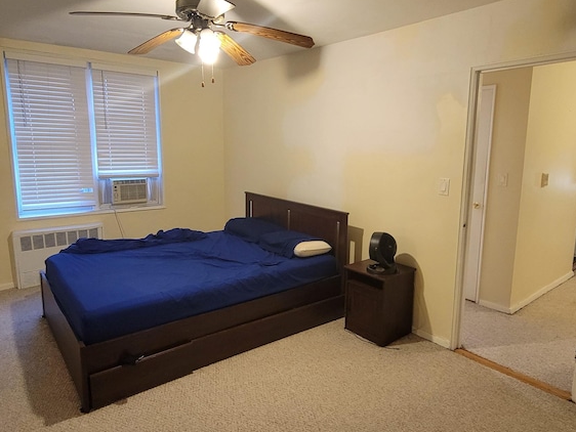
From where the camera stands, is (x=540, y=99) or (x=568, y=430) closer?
(x=568, y=430)

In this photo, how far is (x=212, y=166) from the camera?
521 cm

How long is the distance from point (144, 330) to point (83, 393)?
1.44 ft

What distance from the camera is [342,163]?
359 cm

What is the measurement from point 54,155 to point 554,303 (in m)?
5.35

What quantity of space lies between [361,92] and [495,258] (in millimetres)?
2023

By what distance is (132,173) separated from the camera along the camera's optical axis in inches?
182

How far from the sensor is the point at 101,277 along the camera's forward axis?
280cm

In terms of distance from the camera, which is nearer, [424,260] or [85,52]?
[424,260]

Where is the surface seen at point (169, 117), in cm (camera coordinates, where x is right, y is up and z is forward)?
(-145, 122, 477)

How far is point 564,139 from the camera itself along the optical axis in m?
3.77

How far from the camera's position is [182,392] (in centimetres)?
242

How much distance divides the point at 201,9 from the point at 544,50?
2.06 meters

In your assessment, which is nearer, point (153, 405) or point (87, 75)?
point (153, 405)

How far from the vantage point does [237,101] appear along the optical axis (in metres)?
4.88

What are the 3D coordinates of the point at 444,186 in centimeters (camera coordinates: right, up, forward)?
(116, 22, 282)

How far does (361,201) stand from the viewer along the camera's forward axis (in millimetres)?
3458

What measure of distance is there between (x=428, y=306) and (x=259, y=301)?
1.34m

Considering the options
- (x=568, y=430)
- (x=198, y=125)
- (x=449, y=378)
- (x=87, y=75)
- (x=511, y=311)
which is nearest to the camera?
(x=568, y=430)

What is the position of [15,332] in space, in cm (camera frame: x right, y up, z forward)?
(-216, -92, 317)

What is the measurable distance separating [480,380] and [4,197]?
4.51 meters

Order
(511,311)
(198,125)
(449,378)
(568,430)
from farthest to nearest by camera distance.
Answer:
(198,125), (511,311), (449,378), (568,430)

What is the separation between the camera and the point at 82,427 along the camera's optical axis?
6.99 ft
